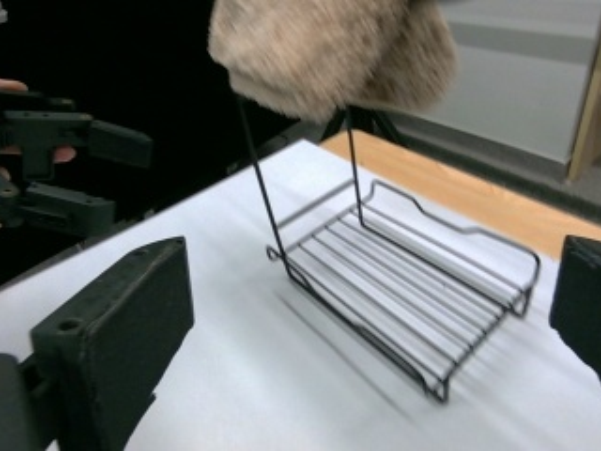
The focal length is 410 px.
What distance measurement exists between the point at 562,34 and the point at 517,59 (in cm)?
15.9

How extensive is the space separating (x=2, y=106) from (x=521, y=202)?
0.500m

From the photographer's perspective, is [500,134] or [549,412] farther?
[500,134]

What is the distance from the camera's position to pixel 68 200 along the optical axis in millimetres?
232

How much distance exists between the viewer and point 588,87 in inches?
46.21

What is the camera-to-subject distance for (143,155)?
30.5cm

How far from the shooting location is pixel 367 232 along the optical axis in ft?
1.498

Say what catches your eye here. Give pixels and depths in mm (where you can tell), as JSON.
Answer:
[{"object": "flat slatted tray", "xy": [406, 282], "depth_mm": 387}, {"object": "tan fuzzy cloth", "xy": [335, 51]}]

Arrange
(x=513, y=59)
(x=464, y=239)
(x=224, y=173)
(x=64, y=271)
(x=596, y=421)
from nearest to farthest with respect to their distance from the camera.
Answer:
(x=596, y=421), (x=464, y=239), (x=64, y=271), (x=513, y=59), (x=224, y=173)

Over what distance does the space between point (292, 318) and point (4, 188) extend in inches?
9.43

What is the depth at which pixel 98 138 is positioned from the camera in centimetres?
29.3

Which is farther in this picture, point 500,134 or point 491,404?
point 500,134

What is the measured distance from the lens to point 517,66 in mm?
1306

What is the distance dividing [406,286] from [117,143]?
27.2cm

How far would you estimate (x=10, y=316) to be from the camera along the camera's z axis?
0.460m

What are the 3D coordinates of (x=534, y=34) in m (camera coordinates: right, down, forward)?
(0.732, -0.598, 1.212)

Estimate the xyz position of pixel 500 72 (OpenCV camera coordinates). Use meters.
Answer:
(0.698, -0.534, 1.364)

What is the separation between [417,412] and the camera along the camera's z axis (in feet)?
0.956
